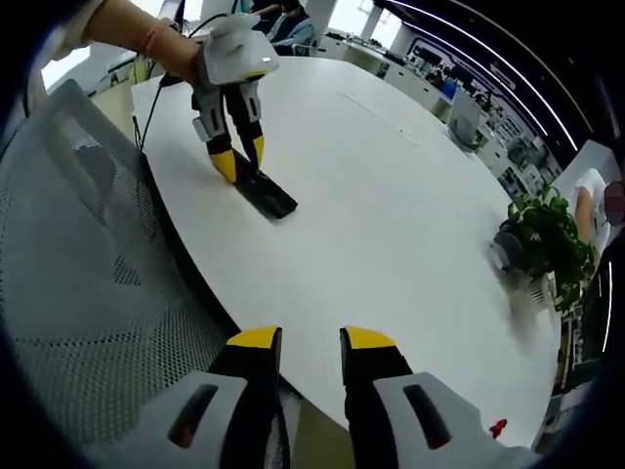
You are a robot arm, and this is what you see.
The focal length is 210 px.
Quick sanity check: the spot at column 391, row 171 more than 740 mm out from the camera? no
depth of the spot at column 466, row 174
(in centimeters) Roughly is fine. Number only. 53
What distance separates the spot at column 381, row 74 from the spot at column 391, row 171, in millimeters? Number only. 3039
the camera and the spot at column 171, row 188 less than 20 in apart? yes
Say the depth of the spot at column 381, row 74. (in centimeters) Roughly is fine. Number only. 222
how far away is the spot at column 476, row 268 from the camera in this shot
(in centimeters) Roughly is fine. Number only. 32
